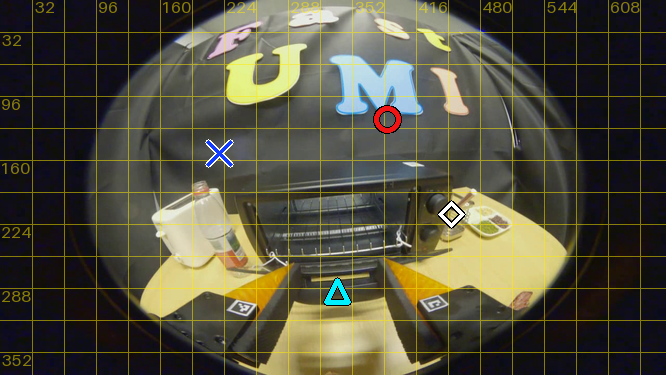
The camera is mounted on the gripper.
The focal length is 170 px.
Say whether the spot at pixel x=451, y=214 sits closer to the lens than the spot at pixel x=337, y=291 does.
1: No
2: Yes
1
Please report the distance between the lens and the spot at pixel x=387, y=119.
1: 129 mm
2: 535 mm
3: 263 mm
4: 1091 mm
2
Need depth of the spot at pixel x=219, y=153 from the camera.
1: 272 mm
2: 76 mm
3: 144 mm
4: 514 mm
4
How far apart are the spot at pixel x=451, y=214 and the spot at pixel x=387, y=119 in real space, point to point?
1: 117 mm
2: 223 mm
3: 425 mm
3
